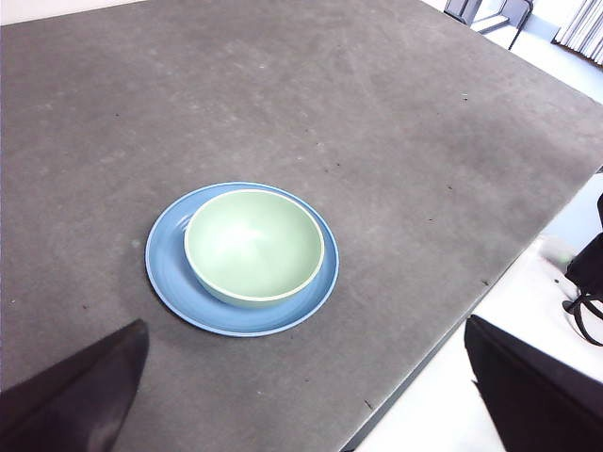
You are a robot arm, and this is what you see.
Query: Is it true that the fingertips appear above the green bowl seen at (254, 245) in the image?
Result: no
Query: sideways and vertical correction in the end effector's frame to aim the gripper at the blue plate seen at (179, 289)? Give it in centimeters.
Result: left 13.0 centimetres and down 13.8 centimetres
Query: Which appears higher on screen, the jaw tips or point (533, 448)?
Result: the jaw tips
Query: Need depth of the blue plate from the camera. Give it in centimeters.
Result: 42.8 centimetres
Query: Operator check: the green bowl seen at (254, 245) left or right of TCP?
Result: left
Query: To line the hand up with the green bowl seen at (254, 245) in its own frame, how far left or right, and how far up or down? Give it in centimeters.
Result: left 6.1 centimetres and down 11.6 centimetres
